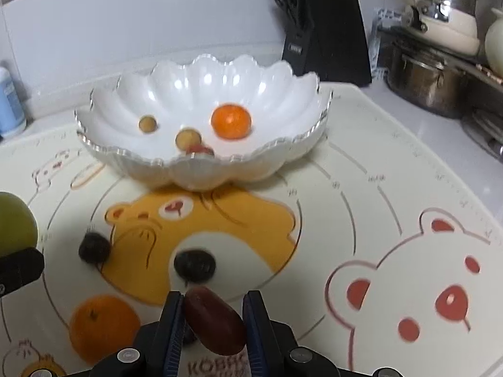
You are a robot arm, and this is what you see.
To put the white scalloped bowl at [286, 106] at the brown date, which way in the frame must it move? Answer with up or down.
Down

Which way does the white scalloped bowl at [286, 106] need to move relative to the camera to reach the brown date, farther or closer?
Closer

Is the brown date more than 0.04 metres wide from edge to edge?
No

